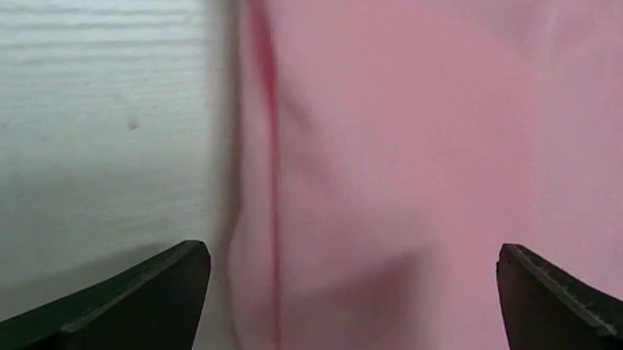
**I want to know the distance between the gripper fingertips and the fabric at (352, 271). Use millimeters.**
Around 29mm, I'd say.

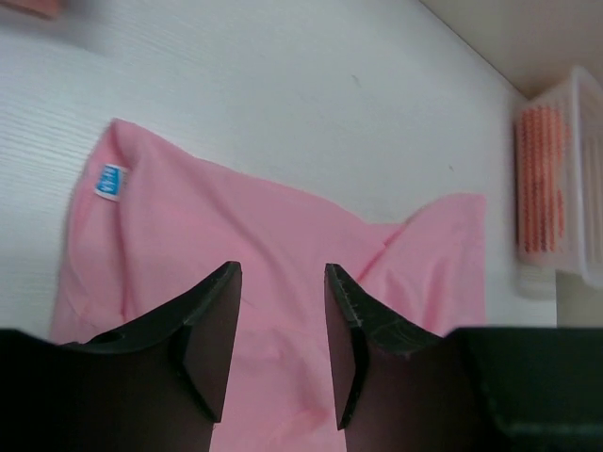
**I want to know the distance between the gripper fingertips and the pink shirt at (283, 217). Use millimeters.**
Around 198mm, I'd say.

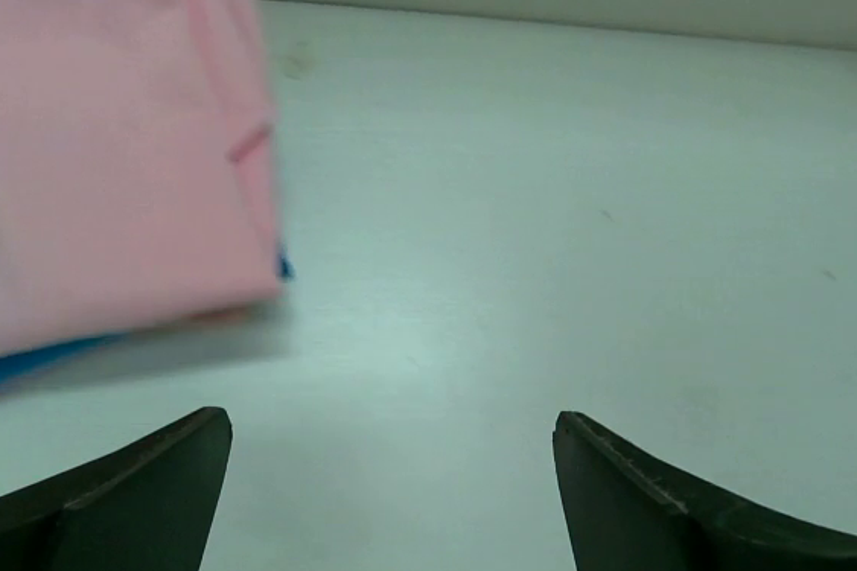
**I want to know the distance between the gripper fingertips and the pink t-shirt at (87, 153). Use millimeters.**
Around 255mm, I'd say.

